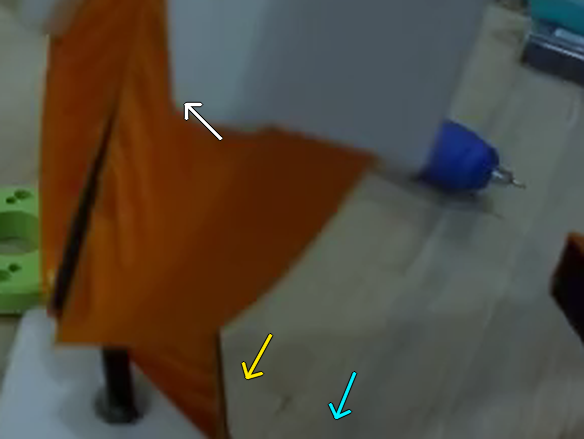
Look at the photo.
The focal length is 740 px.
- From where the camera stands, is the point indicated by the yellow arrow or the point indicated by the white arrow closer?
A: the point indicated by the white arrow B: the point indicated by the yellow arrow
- A: the point indicated by the white arrow
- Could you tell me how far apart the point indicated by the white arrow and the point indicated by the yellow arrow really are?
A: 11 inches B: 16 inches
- A: 11 inches
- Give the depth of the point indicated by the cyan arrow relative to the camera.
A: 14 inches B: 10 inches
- A: 14 inches
